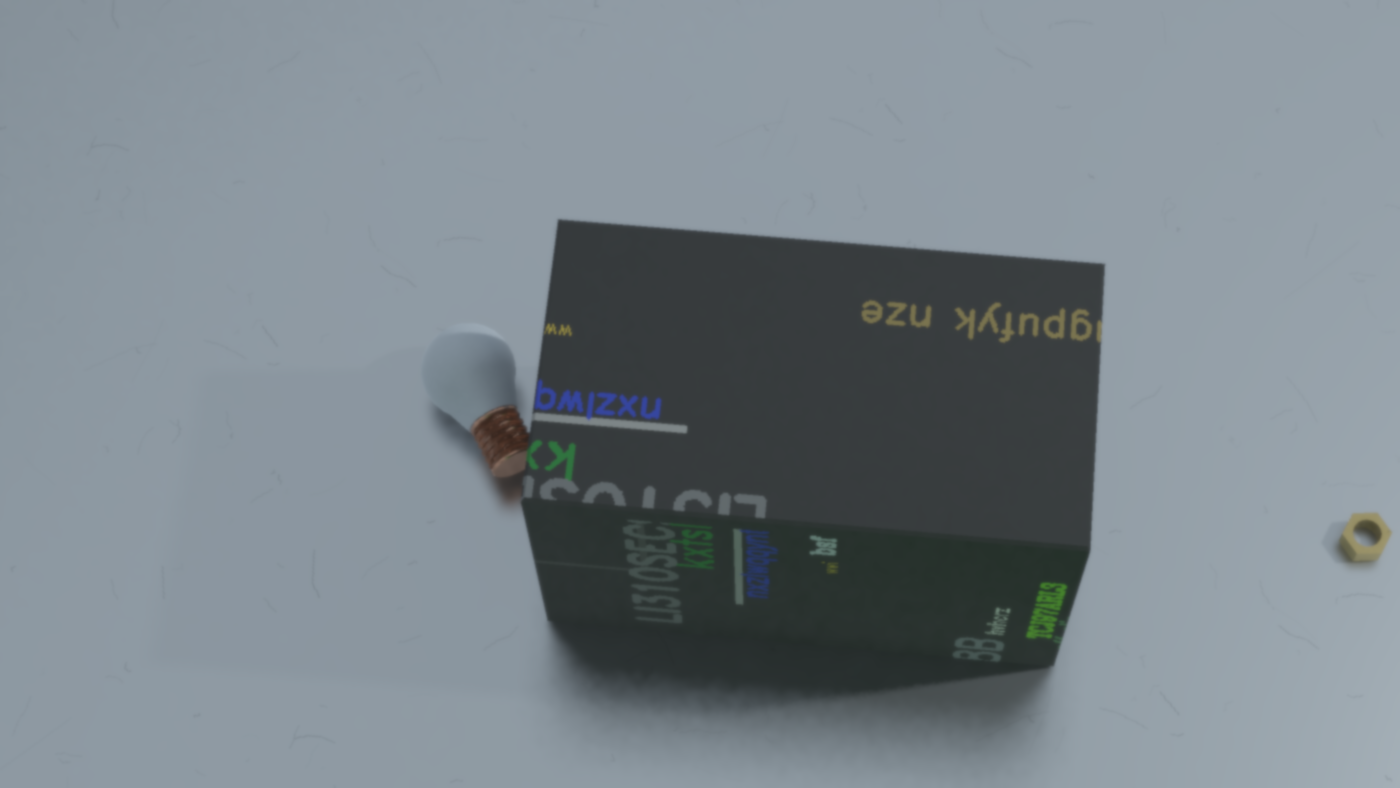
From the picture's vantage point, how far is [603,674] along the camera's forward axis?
0.632 metres

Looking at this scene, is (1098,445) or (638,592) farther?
(1098,445)

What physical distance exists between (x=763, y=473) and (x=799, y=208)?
0.124 metres

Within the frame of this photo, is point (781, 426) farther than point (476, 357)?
No

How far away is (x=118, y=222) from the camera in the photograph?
67.7cm

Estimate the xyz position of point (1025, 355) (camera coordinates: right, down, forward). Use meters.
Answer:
(0.065, -0.008, 0.574)

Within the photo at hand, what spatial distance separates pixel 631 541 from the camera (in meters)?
0.581

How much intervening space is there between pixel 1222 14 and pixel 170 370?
265 millimetres

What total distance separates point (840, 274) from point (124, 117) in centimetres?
20.2

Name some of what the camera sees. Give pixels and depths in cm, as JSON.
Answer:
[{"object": "bulb", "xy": [478, 391], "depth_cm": 63.8}, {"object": "box", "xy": [814, 441], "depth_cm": 56.8}]

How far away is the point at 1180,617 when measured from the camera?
2.080ft

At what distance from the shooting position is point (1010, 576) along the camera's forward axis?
0.577 m

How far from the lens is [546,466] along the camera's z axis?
22.33 inches

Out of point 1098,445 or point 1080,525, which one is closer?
point 1080,525

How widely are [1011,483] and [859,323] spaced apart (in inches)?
1.79

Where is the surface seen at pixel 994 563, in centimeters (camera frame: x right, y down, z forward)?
(5.9, 3.4, 57.1)

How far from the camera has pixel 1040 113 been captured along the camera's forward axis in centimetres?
68.3

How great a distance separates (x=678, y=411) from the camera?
571mm
